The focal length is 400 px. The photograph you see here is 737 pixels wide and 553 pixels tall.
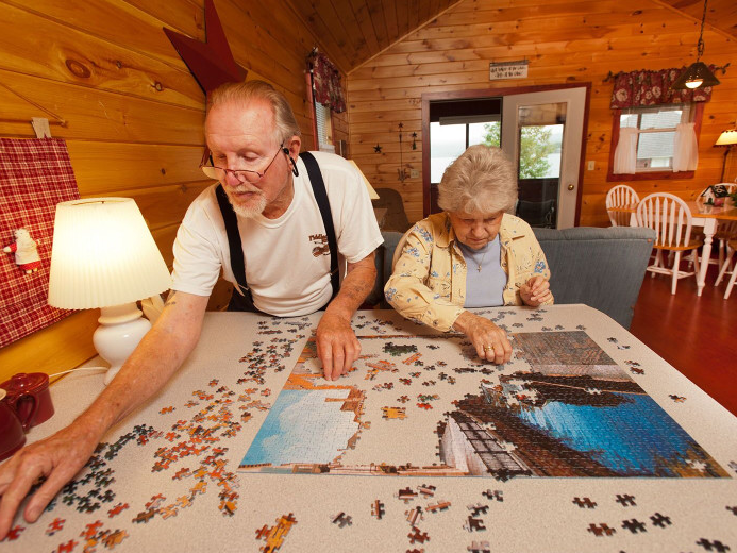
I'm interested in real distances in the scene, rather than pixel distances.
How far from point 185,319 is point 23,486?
56 cm

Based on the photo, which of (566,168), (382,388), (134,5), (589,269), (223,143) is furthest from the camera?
(566,168)

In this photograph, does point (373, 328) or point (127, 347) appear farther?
point (373, 328)

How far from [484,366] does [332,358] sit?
41 centimetres

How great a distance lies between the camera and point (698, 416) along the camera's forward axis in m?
0.82

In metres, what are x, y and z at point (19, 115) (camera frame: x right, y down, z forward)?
(-0.92, -0.43, 1.05)

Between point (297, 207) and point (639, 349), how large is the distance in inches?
45.8

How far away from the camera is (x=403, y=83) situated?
18.2 feet

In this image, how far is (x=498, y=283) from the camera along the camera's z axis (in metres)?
1.62

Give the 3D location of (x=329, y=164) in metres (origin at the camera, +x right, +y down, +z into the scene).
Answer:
(-0.15, -0.44, 1.55)

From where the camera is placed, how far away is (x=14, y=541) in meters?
0.65

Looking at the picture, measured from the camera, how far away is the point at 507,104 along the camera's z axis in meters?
5.35

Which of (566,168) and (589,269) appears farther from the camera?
(566,168)

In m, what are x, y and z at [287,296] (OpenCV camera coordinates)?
(-0.31, 0.08, 1.54)

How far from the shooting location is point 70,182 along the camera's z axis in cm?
119

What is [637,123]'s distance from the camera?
529 centimetres

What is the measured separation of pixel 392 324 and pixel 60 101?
122 centimetres

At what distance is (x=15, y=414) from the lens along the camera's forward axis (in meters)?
0.87

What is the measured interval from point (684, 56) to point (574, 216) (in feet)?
7.64

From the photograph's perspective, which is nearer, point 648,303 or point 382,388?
point 382,388

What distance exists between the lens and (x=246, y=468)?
2.50 feet

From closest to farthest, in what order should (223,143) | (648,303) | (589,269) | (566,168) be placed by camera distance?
(223,143) < (589,269) < (648,303) < (566,168)

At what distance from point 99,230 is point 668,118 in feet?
21.8
